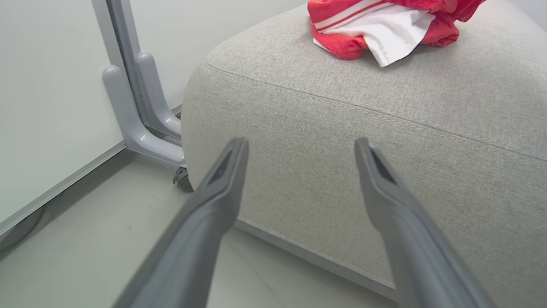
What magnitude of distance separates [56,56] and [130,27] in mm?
144

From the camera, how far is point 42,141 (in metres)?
0.501

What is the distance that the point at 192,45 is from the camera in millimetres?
719

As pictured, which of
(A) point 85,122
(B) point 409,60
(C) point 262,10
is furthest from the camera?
(C) point 262,10

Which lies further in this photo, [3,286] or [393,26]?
[3,286]

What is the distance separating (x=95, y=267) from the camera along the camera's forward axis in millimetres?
515

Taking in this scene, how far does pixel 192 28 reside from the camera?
0.699 meters

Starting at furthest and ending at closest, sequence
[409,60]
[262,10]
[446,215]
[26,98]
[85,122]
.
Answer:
1. [262,10]
2. [85,122]
3. [26,98]
4. [409,60]
5. [446,215]

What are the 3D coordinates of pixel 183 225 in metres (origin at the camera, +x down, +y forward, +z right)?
(0.018, 0.077, -0.023)

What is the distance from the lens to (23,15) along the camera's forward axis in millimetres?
411

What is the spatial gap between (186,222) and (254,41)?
1.113 feet

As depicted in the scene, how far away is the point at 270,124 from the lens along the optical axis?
313 millimetres

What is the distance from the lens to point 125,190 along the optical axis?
0.639 metres

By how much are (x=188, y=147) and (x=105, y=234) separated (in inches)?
11.02

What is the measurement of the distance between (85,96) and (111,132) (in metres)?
0.094

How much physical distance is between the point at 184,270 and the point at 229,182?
1.12 inches

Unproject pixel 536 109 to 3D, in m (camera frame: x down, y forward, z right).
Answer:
(-0.041, 0.231, 0.249)

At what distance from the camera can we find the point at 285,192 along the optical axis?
1.142ft

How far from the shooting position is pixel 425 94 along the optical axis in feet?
0.849

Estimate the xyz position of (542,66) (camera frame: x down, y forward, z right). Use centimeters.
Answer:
(-10.5, 28.8, 32.7)

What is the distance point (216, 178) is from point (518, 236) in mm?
279

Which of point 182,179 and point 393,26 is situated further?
point 182,179
